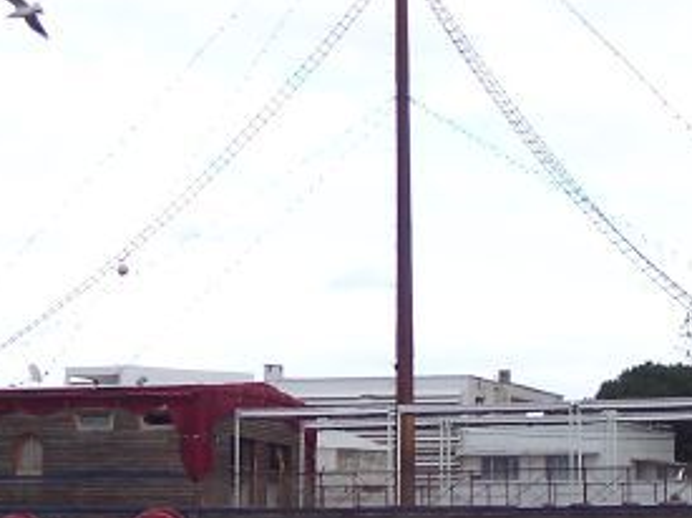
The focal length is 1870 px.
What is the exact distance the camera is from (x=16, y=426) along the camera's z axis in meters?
36.3

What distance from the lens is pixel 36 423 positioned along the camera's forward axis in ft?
119

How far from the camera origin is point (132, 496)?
1387 inches

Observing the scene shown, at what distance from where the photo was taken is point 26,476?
3620 cm

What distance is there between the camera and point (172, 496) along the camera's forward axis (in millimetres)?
34953

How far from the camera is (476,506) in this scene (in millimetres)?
32684

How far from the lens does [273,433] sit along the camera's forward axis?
123 feet

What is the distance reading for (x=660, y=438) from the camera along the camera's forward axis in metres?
48.0

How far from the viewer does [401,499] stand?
3383 cm
